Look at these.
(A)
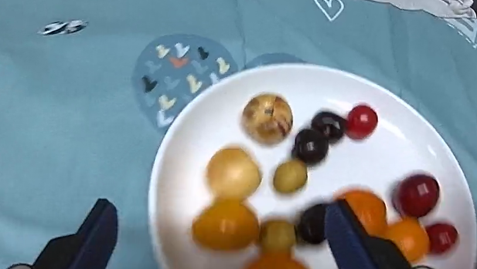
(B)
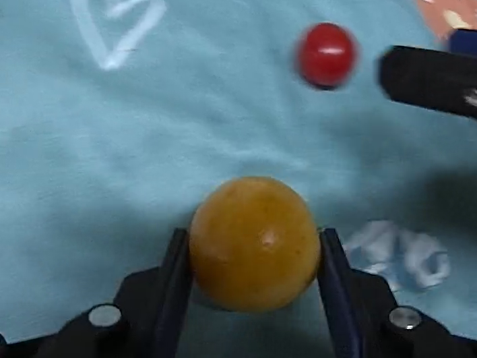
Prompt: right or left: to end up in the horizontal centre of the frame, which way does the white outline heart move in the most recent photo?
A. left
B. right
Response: B

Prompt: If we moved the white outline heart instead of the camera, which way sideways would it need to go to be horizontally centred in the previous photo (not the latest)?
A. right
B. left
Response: B

